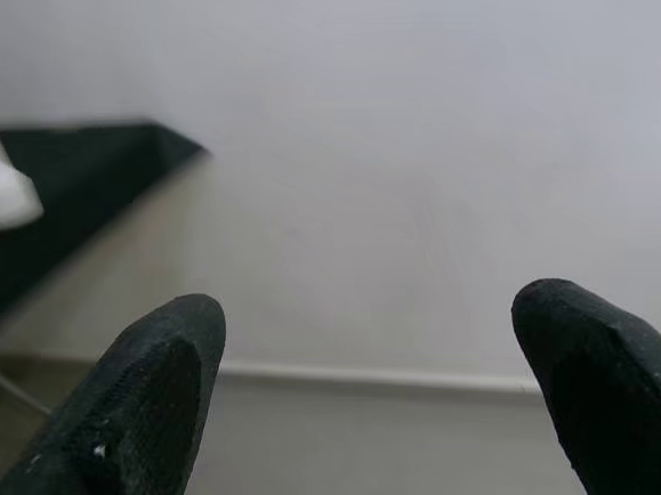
the surface at (297, 359) rearward offset from the surface at (187, 378) (m) = 0.806
the surface at (637, 399) camera distance (m) = 0.064
estimated 3D distance, the surface at (441, 366) to the surface at (164, 436) (m) = 0.840
dist the surface at (628, 337) to the surface at (187, 378) (m) = 0.070
distance from camera to the surface at (164, 436) (m) = 0.070
viewer distance to the surface at (191, 152) (m) = 0.653
est. distance the surface at (191, 152) to the surface at (637, 399) (m) = 0.654
nearer of the surface at (441, 366) and the surface at (628, 337) = surface at (628, 337)
